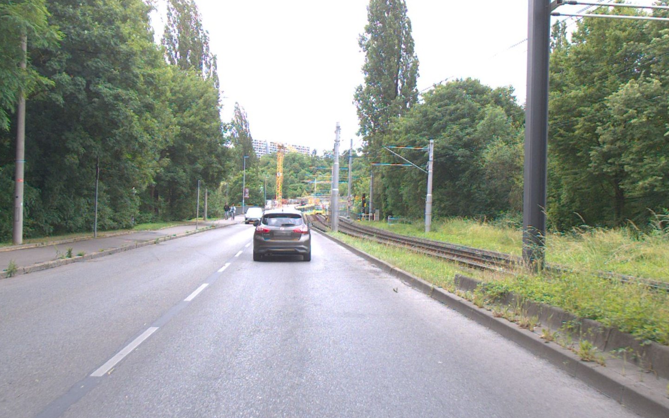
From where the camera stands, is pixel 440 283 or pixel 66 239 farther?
pixel 66 239

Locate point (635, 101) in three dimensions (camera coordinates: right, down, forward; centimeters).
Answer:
(1438, -487, 3626)

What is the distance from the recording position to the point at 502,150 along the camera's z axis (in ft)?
186

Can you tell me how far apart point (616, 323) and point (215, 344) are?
4442mm

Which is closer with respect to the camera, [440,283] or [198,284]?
[440,283]

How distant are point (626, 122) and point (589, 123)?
395 centimetres

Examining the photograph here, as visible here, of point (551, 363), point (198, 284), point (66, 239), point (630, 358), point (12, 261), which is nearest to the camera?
point (630, 358)

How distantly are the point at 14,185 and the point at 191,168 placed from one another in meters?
32.3

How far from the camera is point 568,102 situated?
132ft

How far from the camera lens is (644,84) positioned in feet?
130

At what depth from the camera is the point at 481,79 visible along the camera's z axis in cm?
6614

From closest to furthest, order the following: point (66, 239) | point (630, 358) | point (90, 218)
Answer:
1. point (630, 358)
2. point (66, 239)
3. point (90, 218)

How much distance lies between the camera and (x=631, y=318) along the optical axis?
299 inches

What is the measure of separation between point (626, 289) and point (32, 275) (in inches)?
546

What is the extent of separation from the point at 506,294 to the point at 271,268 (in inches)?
400

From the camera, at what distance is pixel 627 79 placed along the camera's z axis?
3963 centimetres

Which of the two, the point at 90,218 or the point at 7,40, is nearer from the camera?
the point at 7,40

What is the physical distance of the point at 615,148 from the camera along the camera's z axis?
121ft

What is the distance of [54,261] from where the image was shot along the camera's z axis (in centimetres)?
2033

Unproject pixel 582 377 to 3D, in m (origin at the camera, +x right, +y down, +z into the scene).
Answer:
(2.38, 1.54, 7.29)

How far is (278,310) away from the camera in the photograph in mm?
12138

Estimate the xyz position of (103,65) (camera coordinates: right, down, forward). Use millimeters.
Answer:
(-7822, -4645, 25343)

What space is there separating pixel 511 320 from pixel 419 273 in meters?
7.37
